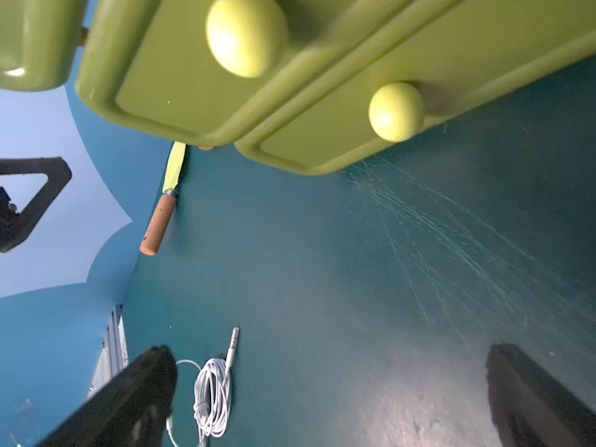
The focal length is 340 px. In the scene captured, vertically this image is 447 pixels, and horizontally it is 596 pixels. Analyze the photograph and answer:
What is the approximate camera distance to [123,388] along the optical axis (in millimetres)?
83

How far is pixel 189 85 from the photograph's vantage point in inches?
5.37

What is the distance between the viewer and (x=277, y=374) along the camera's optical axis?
0.823 ft

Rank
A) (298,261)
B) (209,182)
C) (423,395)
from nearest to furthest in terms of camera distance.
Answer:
(423,395) → (298,261) → (209,182)

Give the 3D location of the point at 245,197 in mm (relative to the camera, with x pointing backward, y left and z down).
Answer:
(-337, 50, -26)

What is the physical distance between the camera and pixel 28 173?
248mm

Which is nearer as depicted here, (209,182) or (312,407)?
(312,407)

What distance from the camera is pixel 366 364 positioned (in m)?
0.188

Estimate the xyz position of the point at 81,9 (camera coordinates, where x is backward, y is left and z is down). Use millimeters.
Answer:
(-108, 70, -65)

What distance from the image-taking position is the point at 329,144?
183mm

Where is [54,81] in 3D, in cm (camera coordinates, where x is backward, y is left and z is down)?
(-13.1, 9.3, -5.1)

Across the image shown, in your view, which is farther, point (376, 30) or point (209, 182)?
point (209, 182)

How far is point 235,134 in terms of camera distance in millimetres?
167

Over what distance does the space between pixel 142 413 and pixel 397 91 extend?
0.419ft

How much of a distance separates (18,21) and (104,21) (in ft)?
0.084

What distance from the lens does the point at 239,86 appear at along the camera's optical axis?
137mm

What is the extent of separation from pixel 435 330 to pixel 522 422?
73 mm

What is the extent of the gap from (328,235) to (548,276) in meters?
0.127

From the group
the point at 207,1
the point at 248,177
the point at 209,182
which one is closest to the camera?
the point at 207,1

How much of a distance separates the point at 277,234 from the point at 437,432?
0.541 feet

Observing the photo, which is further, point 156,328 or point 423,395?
point 156,328

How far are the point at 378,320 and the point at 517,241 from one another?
8.0 centimetres

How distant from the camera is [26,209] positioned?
0.256 metres
